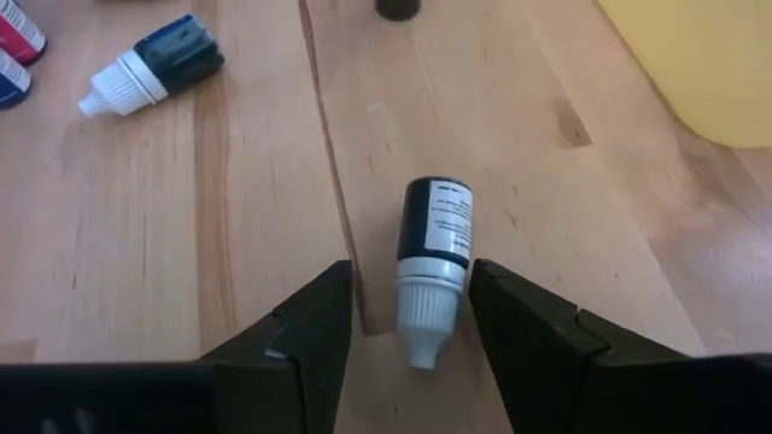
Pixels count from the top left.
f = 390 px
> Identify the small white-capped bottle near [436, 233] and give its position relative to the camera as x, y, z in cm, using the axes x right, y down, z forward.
(1.3, 0.5, 9.8)
